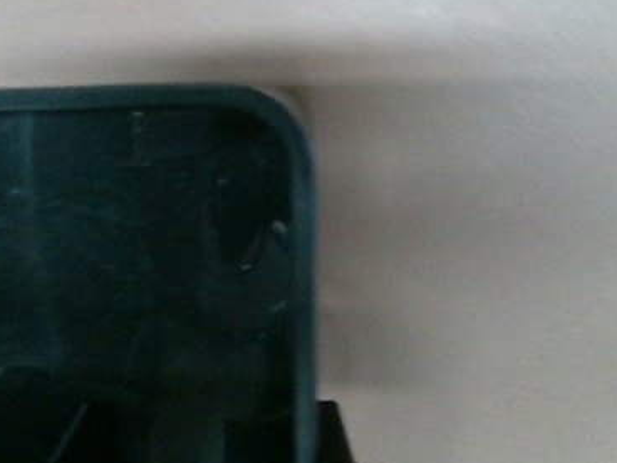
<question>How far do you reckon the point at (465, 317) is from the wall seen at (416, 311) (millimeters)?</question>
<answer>16 mm</answer>
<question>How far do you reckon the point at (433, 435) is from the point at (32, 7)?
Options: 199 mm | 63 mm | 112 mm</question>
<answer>199 mm</answer>
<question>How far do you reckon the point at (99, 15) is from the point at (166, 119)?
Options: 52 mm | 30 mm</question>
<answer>52 mm</answer>
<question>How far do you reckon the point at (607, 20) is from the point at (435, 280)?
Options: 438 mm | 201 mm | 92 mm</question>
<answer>92 mm</answer>
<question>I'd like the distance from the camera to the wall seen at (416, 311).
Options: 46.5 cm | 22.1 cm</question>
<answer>22.1 cm</answer>
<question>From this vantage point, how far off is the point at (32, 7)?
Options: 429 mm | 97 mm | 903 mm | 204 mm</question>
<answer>204 mm</answer>
